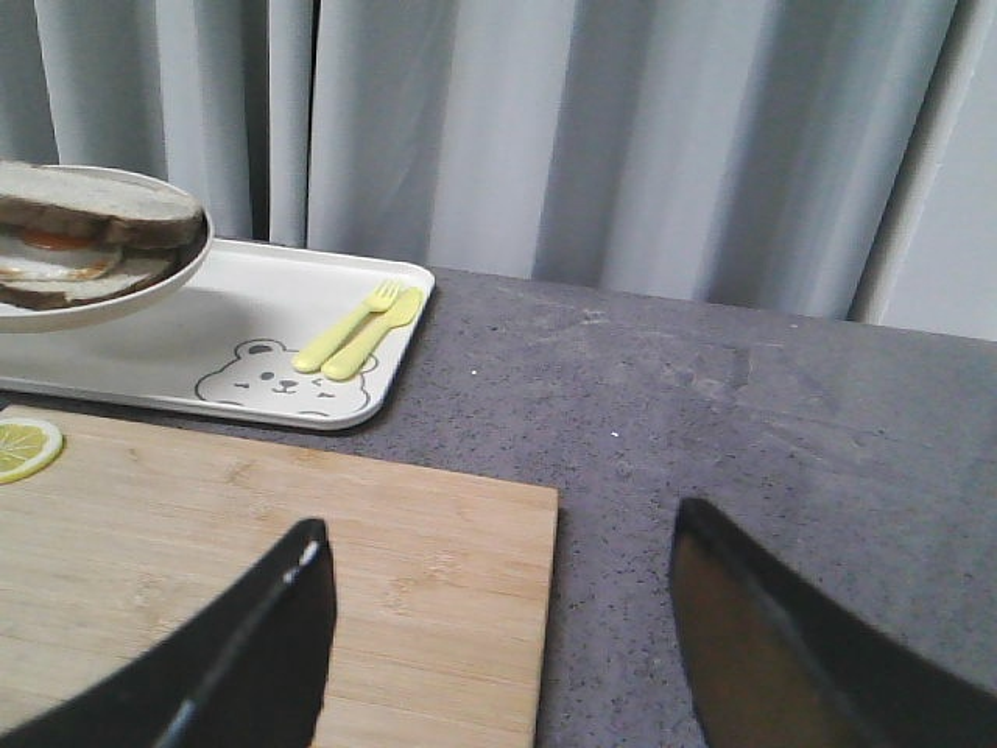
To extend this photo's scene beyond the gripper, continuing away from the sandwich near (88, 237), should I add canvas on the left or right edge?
right
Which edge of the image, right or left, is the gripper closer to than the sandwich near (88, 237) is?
right
